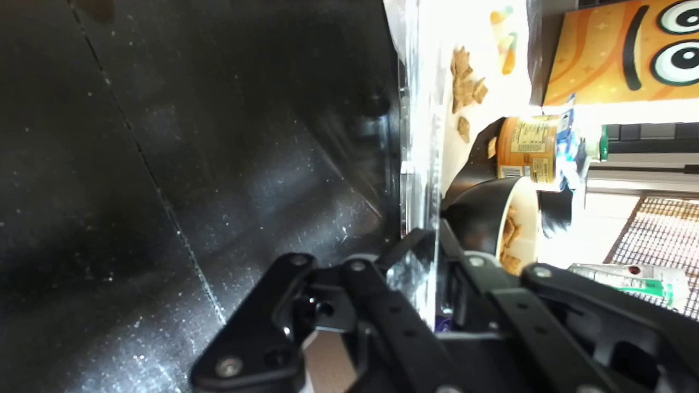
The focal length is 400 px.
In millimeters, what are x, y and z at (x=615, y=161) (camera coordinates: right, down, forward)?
(1452, -211, 2216)

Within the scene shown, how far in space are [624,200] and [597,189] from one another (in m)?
0.136

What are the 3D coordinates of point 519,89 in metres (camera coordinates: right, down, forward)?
(0.186, -0.122, 0.447)

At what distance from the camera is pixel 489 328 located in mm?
102

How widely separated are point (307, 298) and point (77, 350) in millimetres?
82

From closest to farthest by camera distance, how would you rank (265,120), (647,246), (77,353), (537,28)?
1. (77,353)
2. (265,120)
3. (537,28)
4. (647,246)

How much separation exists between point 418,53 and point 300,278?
3.81 inches

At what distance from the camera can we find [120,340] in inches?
5.53

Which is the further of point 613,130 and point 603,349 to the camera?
point 613,130

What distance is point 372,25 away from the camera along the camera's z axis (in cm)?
24.1

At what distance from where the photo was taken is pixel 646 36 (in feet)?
1.786

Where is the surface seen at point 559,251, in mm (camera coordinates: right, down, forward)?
(355, 89, 688)

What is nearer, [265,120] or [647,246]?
[265,120]

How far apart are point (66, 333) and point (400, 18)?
23.0 cm

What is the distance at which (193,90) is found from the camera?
15.4cm

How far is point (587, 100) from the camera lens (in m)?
0.543

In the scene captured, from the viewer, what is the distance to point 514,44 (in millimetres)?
421

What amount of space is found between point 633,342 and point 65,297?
0.531ft

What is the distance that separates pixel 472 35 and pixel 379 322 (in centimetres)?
30.5

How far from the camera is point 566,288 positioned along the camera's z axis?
0.112 metres

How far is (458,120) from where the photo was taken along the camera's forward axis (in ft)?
1.057

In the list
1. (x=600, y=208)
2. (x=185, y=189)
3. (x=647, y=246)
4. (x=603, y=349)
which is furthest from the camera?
(x=600, y=208)

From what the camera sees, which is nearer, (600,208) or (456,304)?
(456,304)
